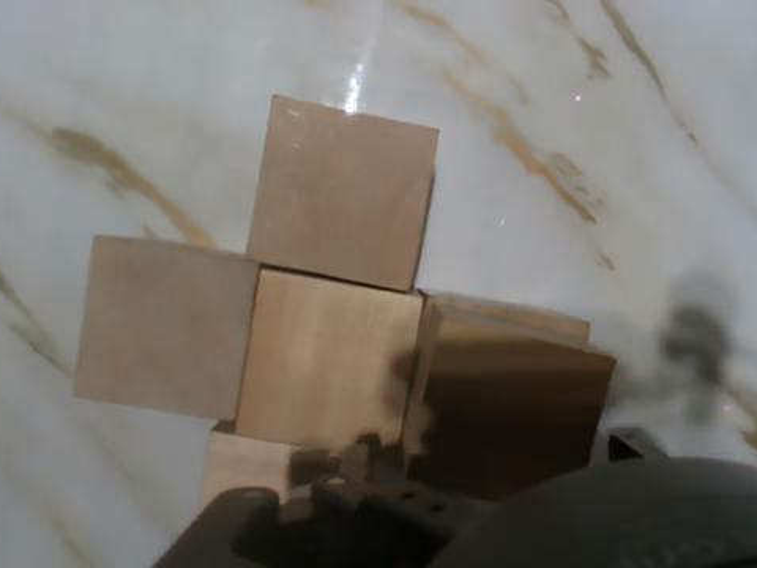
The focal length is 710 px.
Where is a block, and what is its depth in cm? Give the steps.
Position in the image: (349, 163)
Opposite edges: (260, 177), (427, 211)
Apparent size = sqrt((427 - 260)**2 + (211 - 177)**2) = 170 px
Actual size ~ 5.8 cm
Depth = focal length * actual size / apparent size = 710 * 5.8 / 170 = 24.2 cm
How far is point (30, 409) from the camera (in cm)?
31.5
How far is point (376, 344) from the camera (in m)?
0.251
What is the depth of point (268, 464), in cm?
25.5
